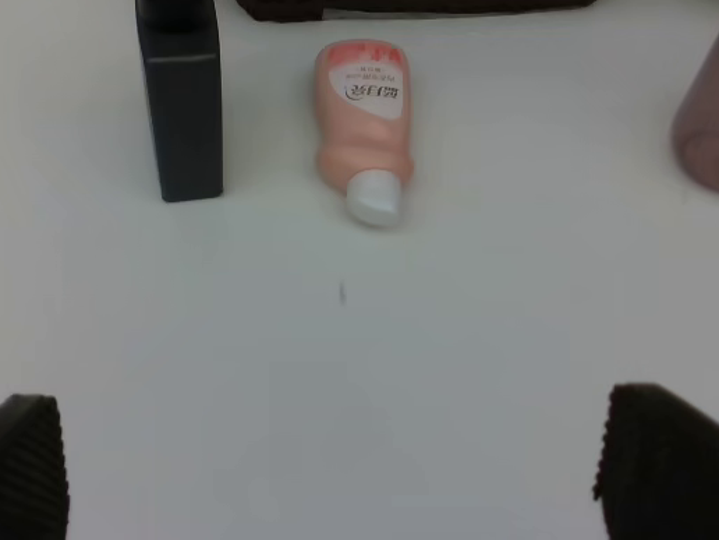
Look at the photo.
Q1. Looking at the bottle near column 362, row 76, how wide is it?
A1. Somewhere near 4.6cm.

